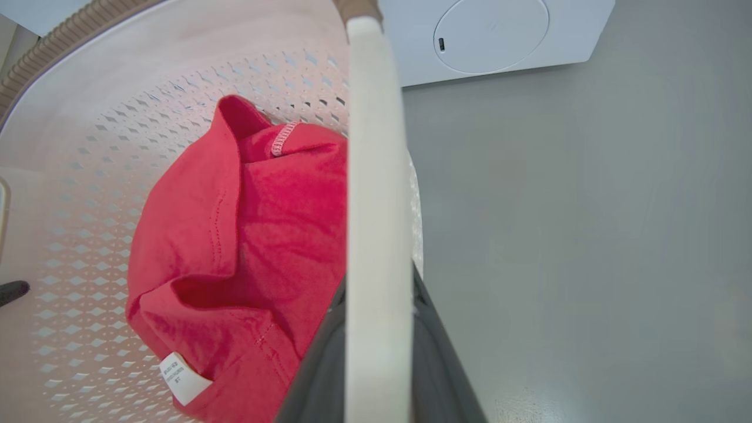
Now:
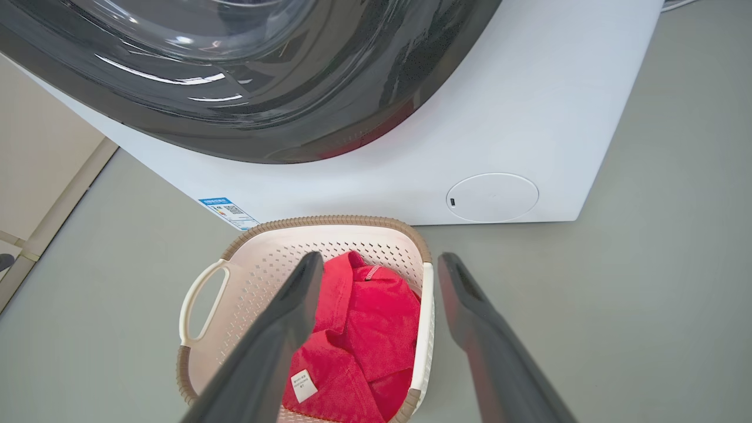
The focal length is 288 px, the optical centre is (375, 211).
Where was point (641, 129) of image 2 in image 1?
out of view
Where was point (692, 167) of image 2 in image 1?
out of view
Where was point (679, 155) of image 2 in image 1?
out of view
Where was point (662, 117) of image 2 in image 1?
out of view
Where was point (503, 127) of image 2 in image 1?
out of view
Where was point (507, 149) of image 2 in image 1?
out of view
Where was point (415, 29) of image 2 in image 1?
out of view
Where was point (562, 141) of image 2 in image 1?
out of view
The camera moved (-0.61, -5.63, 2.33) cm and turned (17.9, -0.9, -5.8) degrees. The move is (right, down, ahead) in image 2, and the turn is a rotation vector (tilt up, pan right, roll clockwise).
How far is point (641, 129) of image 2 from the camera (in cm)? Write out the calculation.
In image 1: out of view, so can't triangulate
Depth: about 40.8 cm
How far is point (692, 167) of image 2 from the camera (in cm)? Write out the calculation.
In image 1: out of view, so can't triangulate
Depth: about 35.7 cm
